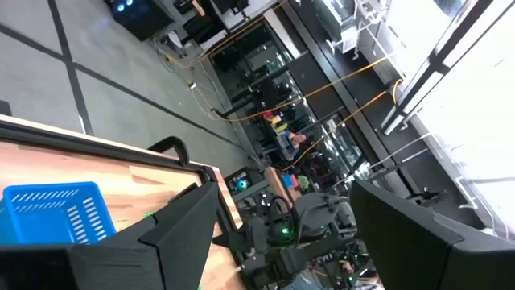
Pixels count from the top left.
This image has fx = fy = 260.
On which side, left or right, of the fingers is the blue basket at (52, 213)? To bring the tool in line with the blue basket, nudge it left.
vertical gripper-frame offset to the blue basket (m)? In end-effector coordinates, the vertical delta from the gripper's pointing axis to the blue basket is 0.145m down.
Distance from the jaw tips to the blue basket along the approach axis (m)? Counting only the direction the gripper points, the blue basket is ahead of the jaw tips by 0.195m.
